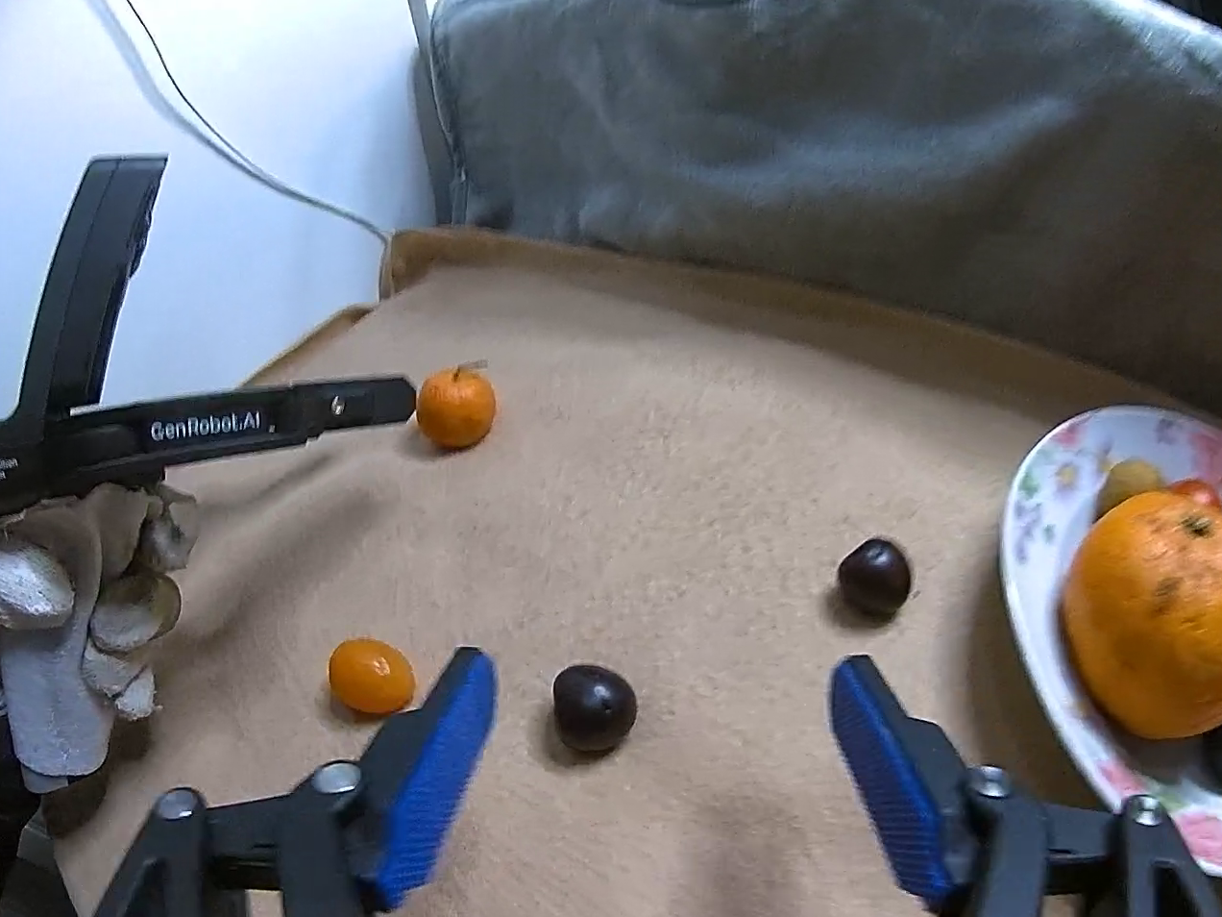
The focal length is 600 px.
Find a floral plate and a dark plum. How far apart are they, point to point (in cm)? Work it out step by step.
Floral plate: pixel (1042, 489), depth ≈ 16.5 cm
Dark plum: pixel (593, 707), depth ≈ 14.9 cm
Gap across the image ≈ 15.4 cm
Depth gap = 16.5 - 14.9 = 1.6 cm
Total distance = √(gap across the image² + depth gap²) = √(15.4² + 1.6²) = 15.5 cm
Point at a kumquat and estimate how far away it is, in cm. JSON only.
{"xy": [372, 674], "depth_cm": 16.3}
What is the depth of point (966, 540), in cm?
18.4
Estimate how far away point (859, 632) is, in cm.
17.0
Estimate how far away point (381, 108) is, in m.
0.312
